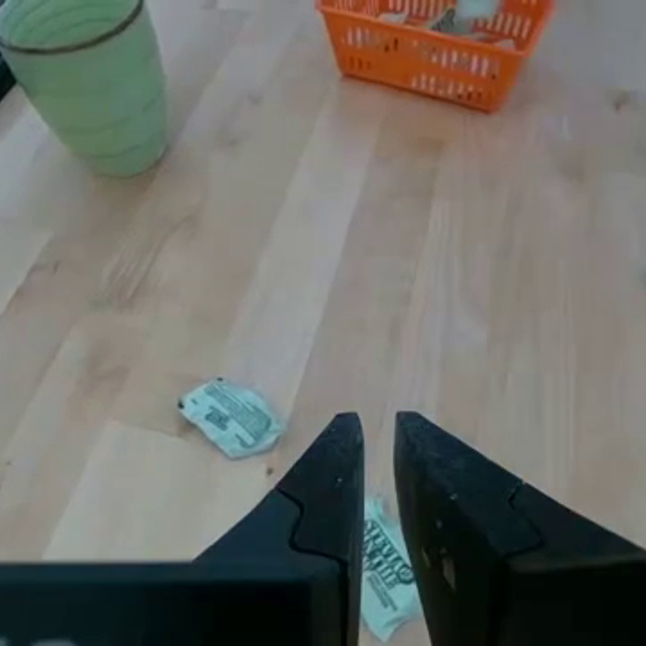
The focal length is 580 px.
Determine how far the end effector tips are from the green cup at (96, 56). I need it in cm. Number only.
29.6
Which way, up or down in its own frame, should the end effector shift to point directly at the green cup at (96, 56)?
up
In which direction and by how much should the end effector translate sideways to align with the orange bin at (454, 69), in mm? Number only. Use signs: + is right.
80
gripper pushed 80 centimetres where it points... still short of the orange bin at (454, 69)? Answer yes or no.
no
